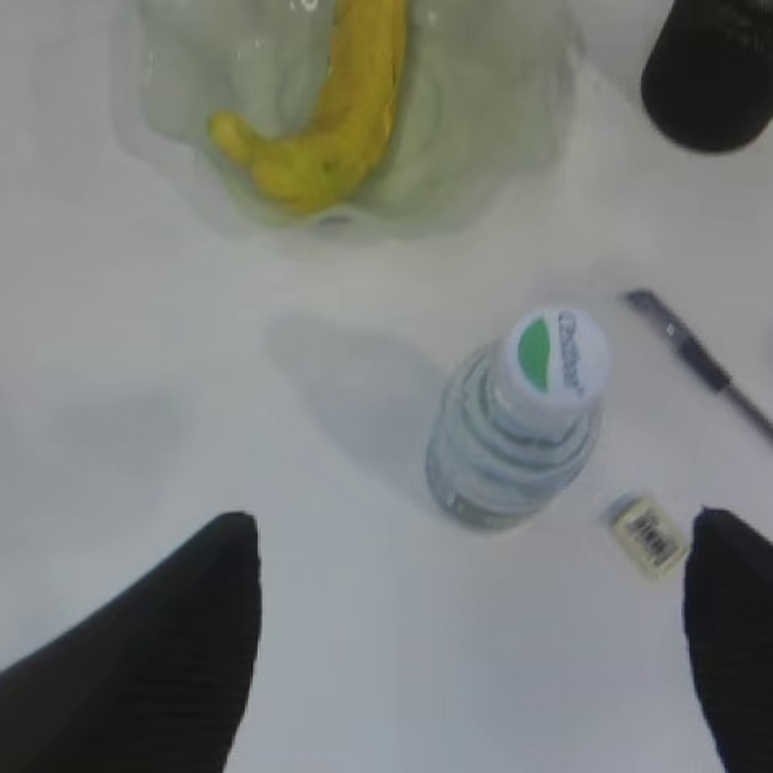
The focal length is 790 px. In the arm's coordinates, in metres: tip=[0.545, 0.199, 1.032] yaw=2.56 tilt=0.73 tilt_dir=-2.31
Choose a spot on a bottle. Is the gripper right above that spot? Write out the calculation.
Bottle: at (514, 438)
Spot straight below the gripper: (384, 624)
Gap right in the picture ≈ 0.031 m
Gap up in the picture ≈ 0.051 m
Picture right, in the arm's axes = (cos(yaw), sin(yaw)) = (cos(2.56), sin(2.56)) = (-0.836, 0.549)
Picture up, in the arm's axes = (-sin(yaw), cos(yaw)) = (-0.549, -0.836)
Move = gap right * picture right + gap up * picture up = 0.031 * (-0.836, 0.549) + 0.051 * (-0.549, -0.836) = (-0.054, -0.026) m
Goal = tip + move = (0.545, 0.199) + (-0.054, -0.026) = (0.491, 0.173) m
Distance to move = sqrt((-0.054)^2 + (-0.026)^2) = 0.060 m
Lined up (within 0.02 m)? 0.060 >= 0.02, so no
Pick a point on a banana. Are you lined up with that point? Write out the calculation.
Banana: at (310, 169)
Spot straight below the gripper: (384, 624)
Gap right in the picture ≈ -0.045 m
Gap up in the picture ≈ 0.191 m
Picture right, in the arm's axes = (cos(yaw), sin(yaw)) = (cos(2.56), sin(2.56)) = (-0.836, 0.549)
Picture up, in the arm's axes = (-sin(yaw), cos(yaw)) = (-0.549, -0.836)
Move = gap right * picture right + gap up * picture up = -0.045 * (-0.836, 0.549) + 0.191 * (-0.549, -0.836) = (-0.067, -0.184) m
Goal = tip + move = (0.545, 0.199) + (-0.067, -0.184) = (0.478, 0.015) m
Distance to move = sqrt((-0.067)^2 + (-0.184)^2) = 0.196 m
Lined up (within 0.02 m)? 0.196 >= 0.02, so no
